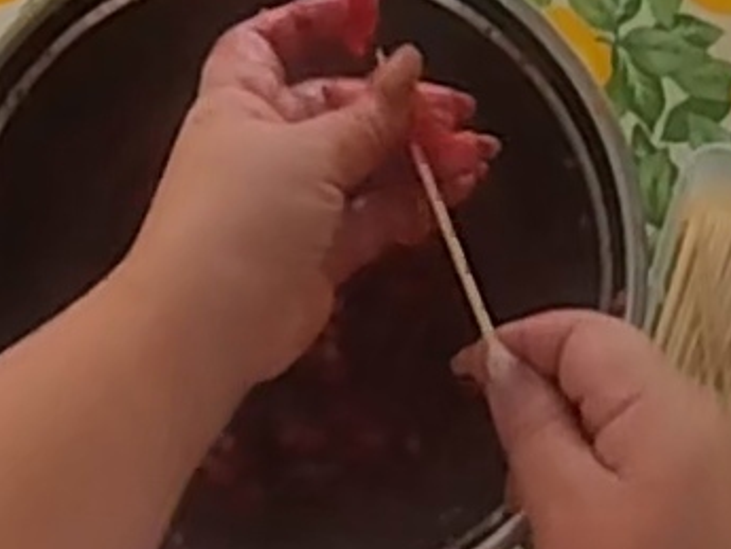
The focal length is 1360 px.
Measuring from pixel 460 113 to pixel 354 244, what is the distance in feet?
0.19

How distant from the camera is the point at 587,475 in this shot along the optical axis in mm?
407

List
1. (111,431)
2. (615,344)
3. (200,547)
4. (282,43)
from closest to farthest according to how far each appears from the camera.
(111,431), (615,344), (282,43), (200,547)

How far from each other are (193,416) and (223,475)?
226 millimetres

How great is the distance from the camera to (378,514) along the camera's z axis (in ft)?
2.04

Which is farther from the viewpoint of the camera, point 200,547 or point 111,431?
point 200,547

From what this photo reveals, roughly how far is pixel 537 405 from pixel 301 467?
0.21 metres

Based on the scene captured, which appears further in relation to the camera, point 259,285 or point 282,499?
point 282,499

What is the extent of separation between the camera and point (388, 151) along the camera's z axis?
0.46m

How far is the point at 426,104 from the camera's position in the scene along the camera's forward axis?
1.513 ft

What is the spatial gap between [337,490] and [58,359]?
0.836 feet

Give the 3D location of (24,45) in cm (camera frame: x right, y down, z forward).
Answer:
(-13.7, -9.2, 53.8)

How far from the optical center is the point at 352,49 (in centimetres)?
50.3

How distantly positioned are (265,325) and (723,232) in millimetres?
322

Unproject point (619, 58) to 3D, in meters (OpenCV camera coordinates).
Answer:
(0.129, -0.110, 0.696)

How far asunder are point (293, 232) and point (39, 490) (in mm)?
112

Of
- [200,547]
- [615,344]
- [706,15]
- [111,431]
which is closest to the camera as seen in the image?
[111,431]

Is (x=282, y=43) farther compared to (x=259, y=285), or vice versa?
(x=282, y=43)

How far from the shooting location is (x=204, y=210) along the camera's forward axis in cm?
41.7

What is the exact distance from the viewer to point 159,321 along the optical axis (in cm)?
39.7

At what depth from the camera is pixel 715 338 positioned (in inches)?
25.69

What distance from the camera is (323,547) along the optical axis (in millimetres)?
591

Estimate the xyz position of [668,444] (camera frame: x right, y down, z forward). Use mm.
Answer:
(89, 50, 405)
